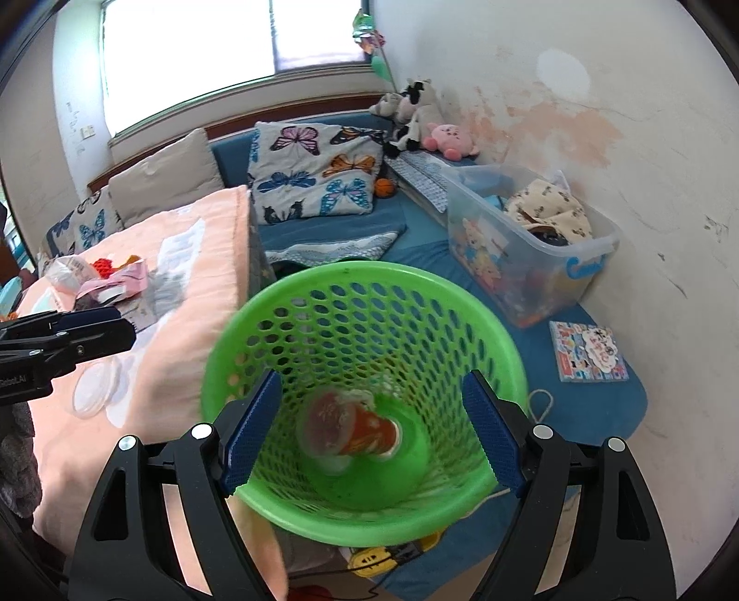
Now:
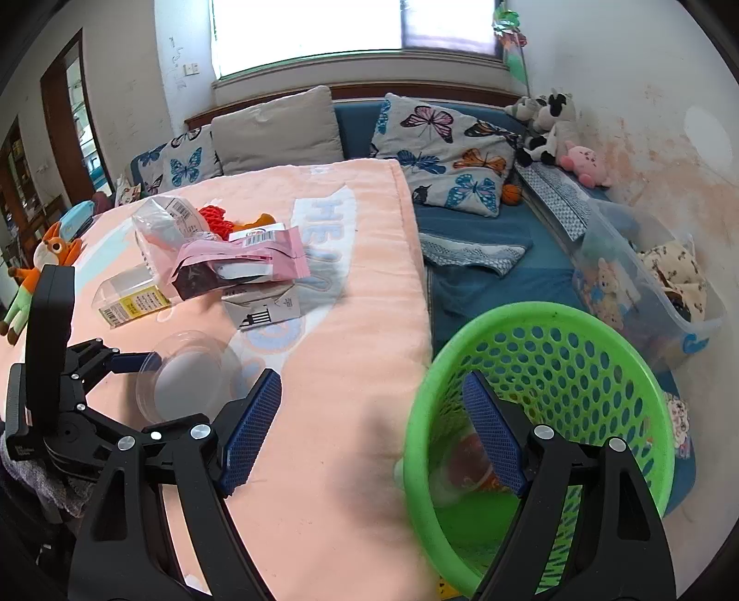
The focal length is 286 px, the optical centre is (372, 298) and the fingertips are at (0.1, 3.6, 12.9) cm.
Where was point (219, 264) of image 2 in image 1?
[96, 293]
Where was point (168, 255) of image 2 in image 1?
[71, 298]
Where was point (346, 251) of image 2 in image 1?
[189, 268]
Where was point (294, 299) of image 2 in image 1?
[148, 309]
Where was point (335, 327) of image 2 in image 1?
[175, 322]
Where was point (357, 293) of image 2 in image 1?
[191, 296]
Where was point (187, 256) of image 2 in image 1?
[79, 292]
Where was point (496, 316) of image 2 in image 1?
[284, 284]
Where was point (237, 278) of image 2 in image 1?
[107, 299]
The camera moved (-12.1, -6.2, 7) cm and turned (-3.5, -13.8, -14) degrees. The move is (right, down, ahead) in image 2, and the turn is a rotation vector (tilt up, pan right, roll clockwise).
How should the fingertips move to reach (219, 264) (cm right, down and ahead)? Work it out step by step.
Same point in image 1: (96, 293)
Lens distortion: too large to triangulate
Depth: about 20.1 cm
Right of the camera: about -12.0 cm
Down from the camera: about -2.6 cm
From the fingertips = (right, down, depth) - fingertips = (-12.0, -2.6, 20.1) - (0.1, 3.6, 12.9) = (-12.1, -6.2, 7.2) cm
Between the fingers? no
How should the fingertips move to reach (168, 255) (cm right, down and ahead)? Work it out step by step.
Same point in image 1: (71, 298)
Lens distortion: too large to triangulate
Depth: about 22.1 cm
Right of the camera: about -19.5 cm
Down from the camera: about -4.1 cm
From the fingertips = (right, down, depth) - fingertips = (-19.5, -4.1, 22.1) - (0.1, 3.6, 12.9) = (-19.6, -7.7, 9.2) cm
Between the fingers? no
